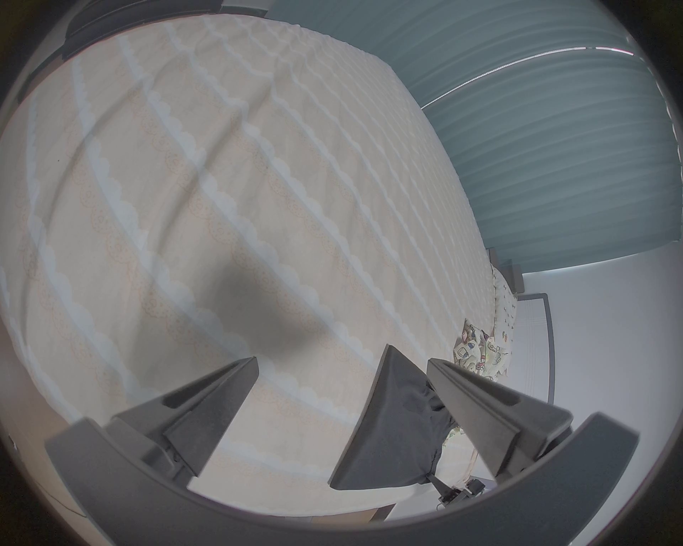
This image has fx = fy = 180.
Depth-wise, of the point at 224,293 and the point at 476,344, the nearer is the point at 224,293.
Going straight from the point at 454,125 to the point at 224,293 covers 155.8 centimeters.
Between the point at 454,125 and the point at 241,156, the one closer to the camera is the point at 241,156.
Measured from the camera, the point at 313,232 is 19.4 centimeters away.
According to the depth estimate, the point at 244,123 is 15.1 centimeters from the camera.
